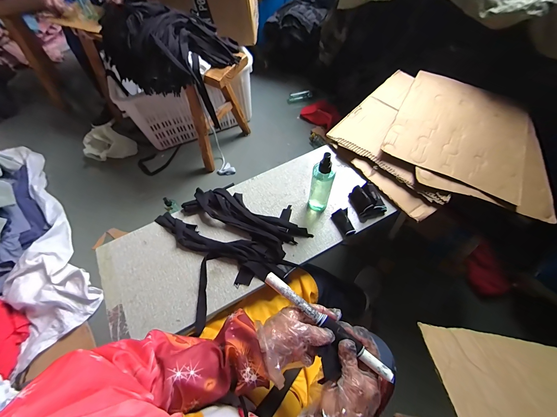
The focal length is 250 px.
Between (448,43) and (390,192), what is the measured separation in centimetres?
71.3

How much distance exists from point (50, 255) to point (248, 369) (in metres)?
1.202

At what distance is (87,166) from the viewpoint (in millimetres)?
1442

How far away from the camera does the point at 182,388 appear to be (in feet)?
1.019

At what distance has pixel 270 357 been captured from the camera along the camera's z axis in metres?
0.315

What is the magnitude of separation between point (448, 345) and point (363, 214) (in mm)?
308

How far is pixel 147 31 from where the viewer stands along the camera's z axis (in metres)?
0.928

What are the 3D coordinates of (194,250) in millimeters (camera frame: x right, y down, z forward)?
(-204, 101, 611)

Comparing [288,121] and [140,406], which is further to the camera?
[288,121]

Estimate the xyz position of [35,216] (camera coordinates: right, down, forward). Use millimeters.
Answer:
(-1169, 40, 1208)

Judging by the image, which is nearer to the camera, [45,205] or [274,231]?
[274,231]

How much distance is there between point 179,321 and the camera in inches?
21.14

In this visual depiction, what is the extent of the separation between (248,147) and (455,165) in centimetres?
101.4

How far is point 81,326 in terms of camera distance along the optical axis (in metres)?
0.991

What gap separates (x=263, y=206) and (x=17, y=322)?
114.0 cm

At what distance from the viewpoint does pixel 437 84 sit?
2.761 feet

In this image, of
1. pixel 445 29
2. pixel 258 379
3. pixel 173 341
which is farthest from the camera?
pixel 445 29

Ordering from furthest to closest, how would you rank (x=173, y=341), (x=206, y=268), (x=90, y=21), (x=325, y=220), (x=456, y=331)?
1. (x=90, y=21)
2. (x=325, y=220)
3. (x=206, y=268)
4. (x=456, y=331)
5. (x=173, y=341)

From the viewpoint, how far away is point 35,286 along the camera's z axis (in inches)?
40.37

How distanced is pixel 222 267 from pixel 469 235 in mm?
868

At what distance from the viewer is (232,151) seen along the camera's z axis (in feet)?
4.636

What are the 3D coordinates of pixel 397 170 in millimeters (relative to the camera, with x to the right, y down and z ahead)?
(323, -104, 684)

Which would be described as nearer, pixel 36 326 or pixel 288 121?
pixel 36 326
